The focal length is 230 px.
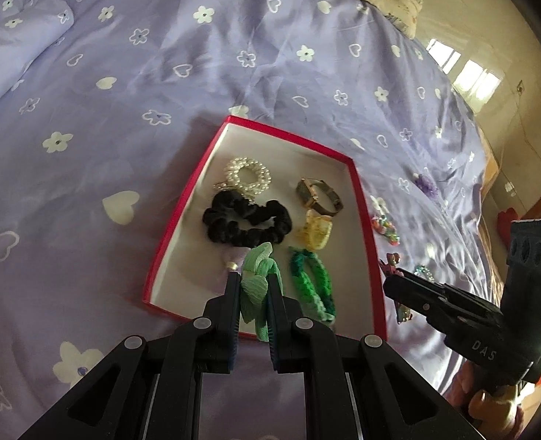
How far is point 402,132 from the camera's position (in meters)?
0.551

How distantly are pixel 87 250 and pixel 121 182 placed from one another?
0.266 ft

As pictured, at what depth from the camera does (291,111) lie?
0.392m

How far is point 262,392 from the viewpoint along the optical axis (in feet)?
0.395

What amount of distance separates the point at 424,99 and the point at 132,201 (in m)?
0.754

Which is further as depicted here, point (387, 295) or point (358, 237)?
point (358, 237)

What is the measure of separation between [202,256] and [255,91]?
0.340 m

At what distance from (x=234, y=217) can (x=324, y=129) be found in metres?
0.281

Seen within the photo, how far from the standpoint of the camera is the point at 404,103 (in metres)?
0.498

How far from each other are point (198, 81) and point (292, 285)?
0.364 meters

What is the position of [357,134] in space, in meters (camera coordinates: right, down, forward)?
(0.198, -0.189, 0.457)

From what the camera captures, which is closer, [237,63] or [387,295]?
[387,295]

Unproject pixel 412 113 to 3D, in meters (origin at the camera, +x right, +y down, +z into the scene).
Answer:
(0.417, -0.303, 0.510)

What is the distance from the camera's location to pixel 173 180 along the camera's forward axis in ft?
0.721

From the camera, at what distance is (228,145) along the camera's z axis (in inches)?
11.71

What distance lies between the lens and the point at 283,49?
15.32 inches

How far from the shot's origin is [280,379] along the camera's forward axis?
0.131 metres

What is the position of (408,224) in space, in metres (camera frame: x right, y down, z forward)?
(0.254, 0.007, 0.362)

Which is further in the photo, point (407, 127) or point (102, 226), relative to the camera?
point (407, 127)

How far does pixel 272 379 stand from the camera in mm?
130

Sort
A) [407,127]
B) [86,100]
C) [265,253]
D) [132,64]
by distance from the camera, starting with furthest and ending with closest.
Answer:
[407,127]
[132,64]
[86,100]
[265,253]

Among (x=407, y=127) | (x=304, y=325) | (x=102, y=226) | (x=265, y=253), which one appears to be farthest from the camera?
(x=407, y=127)

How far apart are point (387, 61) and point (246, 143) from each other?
1.621 ft
